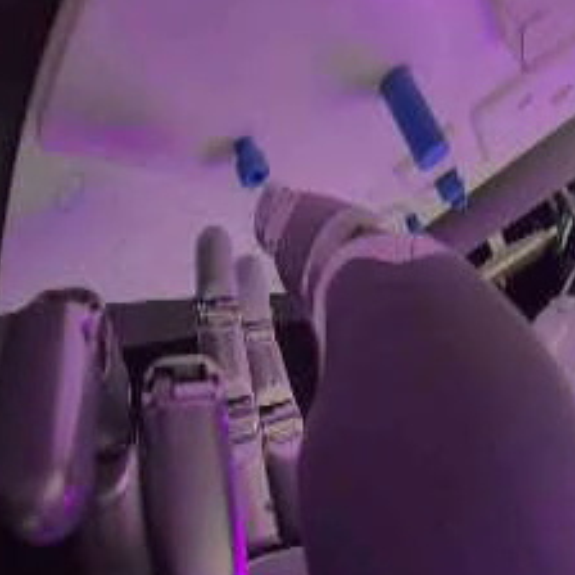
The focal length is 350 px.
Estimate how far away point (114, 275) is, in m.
0.180
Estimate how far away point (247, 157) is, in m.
0.131
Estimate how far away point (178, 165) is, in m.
0.140
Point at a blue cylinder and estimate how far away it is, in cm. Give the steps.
Location: (427, 142)
Edges: (391, 73), (435, 163)
Span in pixels = sqrt((435 - 391)^2 + (163 - 73)^2) = 100 px
Real span ≈ 4.1 cm
Distance from the camera = focal length * real span / span in pixels = 350 * 4.1 / 100 = 14.3 cm
